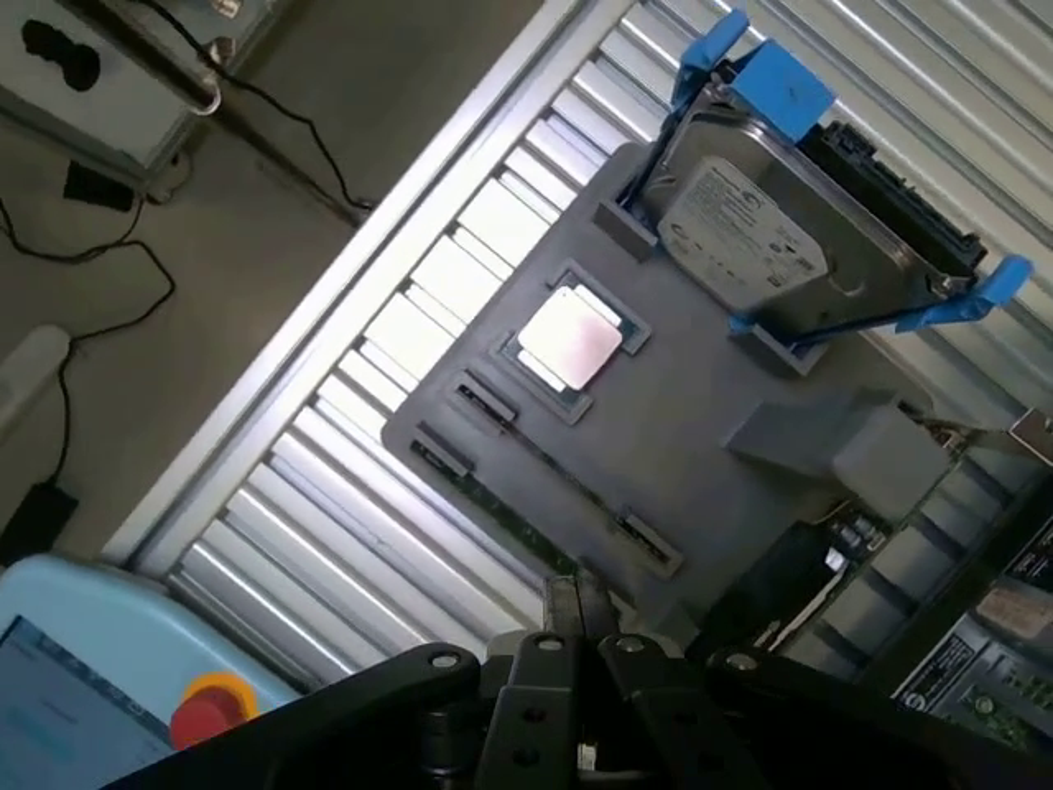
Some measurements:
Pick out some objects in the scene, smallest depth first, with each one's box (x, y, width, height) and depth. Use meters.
gray plastic block: [727, 392, 224, 131], 0.203 m
red emergency stop button: [169, 685, 81, 65], 0.293 m
black power adapter: [0, 481, 79, 85], 1.225 m

